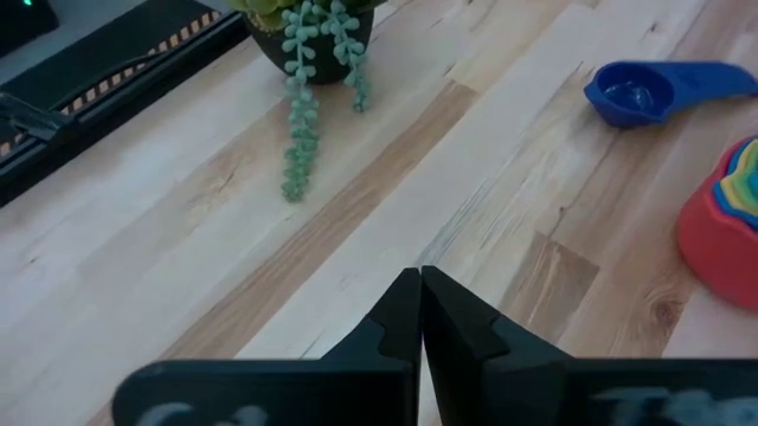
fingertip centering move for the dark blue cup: right by 0.181 meters, up by 0.048 meters
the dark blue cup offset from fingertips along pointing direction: 0.177 meters
